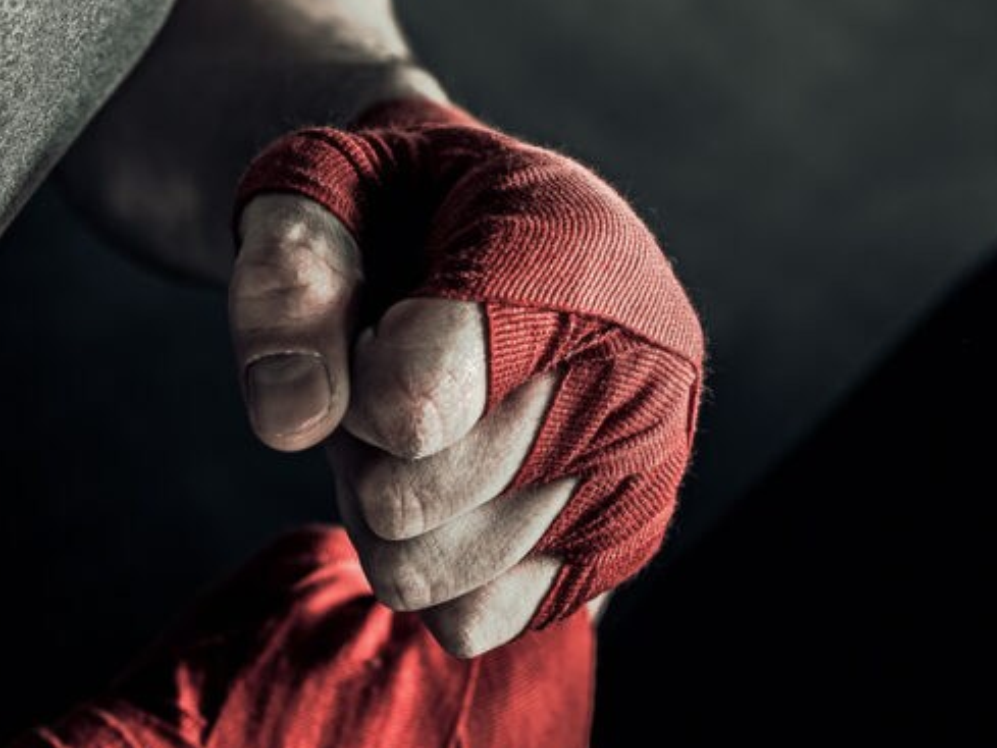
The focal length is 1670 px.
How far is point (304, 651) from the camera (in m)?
0.502
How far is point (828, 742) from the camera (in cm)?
45.3
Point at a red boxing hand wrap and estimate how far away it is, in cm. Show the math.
Pixel: (533, 306)
Edges: (378, 107), (671, 510)
Span in the image = √((671 − 378)² + (510 − 107)²) = 498 px
Real span ≈ 11.8 cm
Depth = focal length × real span ÷ span in the image = 1670 × 11.8 ÷ 498 = 39.6 cm
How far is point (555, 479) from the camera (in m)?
0.397
